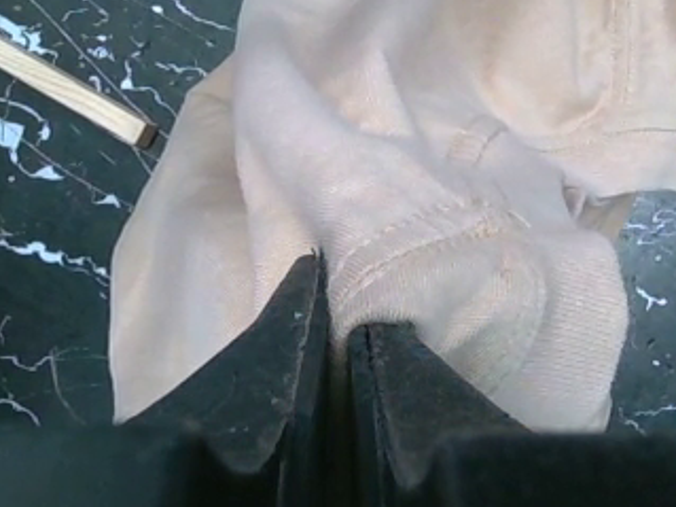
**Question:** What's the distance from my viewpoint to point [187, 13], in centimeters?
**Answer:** The distance between the lens and point [187, 13] is 40 centimeters.

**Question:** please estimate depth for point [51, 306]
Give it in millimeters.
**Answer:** The camera sees point [51, 306] at a depth of 419 millimeters.

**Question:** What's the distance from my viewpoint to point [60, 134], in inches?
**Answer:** From the viewpoint of this photo, point [60, 134] is 16 inches away.

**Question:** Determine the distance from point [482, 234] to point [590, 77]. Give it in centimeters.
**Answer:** distance from point [482, 234] to point [590, 77] is roughly 20 centimeters

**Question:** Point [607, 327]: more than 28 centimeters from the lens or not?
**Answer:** no

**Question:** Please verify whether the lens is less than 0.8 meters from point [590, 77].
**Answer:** yes

